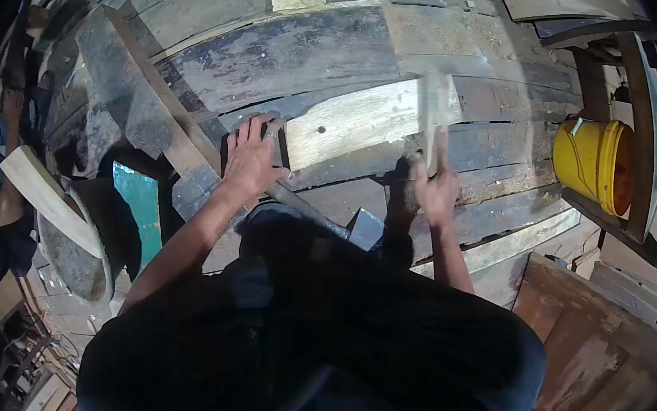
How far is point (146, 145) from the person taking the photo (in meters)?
0.35

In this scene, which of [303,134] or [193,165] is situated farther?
[303,134]

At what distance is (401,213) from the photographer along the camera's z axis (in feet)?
1.71

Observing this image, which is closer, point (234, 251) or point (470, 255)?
point (234, 251)

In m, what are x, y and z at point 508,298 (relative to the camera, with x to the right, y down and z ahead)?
(0.645, 0.322, 0.657)

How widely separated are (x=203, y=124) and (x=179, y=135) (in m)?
0.09

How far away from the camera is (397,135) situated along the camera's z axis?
0.46 meters

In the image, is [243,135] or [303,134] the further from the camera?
[303,134]

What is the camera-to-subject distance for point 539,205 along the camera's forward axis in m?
0.56

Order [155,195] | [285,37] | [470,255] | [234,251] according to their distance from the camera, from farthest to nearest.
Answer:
[470,255] → [234,251] → [285,37] → [155,195]

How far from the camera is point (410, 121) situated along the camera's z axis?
0.44 meters

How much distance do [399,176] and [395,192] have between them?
3.6 centimetres

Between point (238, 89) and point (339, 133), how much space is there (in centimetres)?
21.5

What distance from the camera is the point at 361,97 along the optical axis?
16.78 inches

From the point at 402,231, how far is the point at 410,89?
0.30 meters

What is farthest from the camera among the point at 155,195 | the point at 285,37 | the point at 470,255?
the point at 470,255

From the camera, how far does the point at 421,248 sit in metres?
0.57

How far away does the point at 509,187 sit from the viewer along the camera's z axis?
53.4cm

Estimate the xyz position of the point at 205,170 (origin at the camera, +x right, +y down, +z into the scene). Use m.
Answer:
(-0.209, -0.062, 0.379)

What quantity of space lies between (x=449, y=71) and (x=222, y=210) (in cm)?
52.2

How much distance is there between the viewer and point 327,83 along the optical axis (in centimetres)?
43.5

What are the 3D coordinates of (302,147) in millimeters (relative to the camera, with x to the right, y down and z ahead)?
(-47, -106, 445)

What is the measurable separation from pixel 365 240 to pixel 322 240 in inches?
3.58
